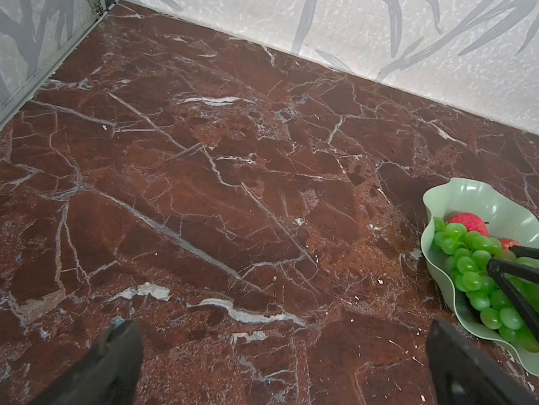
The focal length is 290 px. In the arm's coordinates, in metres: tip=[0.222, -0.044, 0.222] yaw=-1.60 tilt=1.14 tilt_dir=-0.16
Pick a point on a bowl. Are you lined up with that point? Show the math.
Bowl: at (469, 196)
Spot straight below the gripper: (211, 386)
Offset right in the image ≈ 0.340 m
Offset up in the image ≈ 0.215 m
Image right, in the arm's axes = (cos(yaw), sin(yaw)) = (cos(-1.60), sin(-1.60)) = (-0.029, -1.000)
Image up, in the arm's axes = (-sin(yaw), cos(yaw)) = (1.000, -0.029)
Move = offset right × image right + offset up × image up = 0.340 × (-0.029, -1.000) + 0.215 × (1.000, -0.029) = (0.205, -0.346) m
Target = tip + move = (0.222, -0.044) + (0.205, -0.346) = (0.427, -0.390) m
Length of the move = √(0.205² + (-0.346)²) = 0.402 m
Lined up (within 0.02 m)? 0.402 ≥ 0.02, so no
